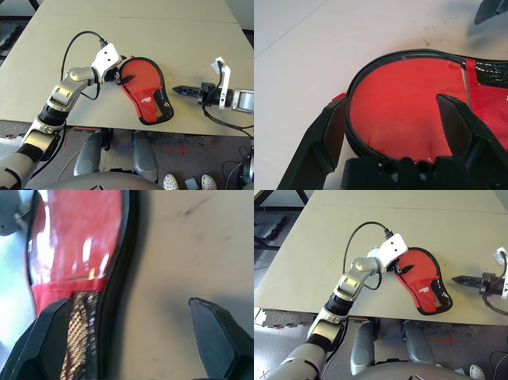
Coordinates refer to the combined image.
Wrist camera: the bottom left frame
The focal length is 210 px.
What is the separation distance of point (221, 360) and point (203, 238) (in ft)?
0.34

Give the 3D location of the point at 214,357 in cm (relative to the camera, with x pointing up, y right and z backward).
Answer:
(-3.3, 3.9, -9.2)

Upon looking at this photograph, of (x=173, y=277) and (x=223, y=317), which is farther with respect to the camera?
(x=173, y=277)

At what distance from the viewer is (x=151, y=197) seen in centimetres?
19.8

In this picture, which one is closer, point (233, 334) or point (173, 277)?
point (233, 334)

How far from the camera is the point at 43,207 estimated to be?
280 mm

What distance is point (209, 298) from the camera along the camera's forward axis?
0.496ft

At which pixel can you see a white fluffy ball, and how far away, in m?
(0, 202), 0.299 m

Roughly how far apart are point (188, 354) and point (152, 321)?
40mm

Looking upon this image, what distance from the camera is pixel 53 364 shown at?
0.09 m

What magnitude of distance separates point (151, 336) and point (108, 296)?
5.1 centimetres

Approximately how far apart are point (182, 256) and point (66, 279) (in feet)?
0.41

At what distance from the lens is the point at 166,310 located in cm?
17.1

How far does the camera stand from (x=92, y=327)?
0.18m

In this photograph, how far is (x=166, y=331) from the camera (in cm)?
16.8

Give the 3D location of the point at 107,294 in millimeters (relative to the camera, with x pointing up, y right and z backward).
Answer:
(-8, -17, -183)

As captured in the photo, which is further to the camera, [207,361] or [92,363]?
[92,363]

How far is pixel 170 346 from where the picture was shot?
16.5cm
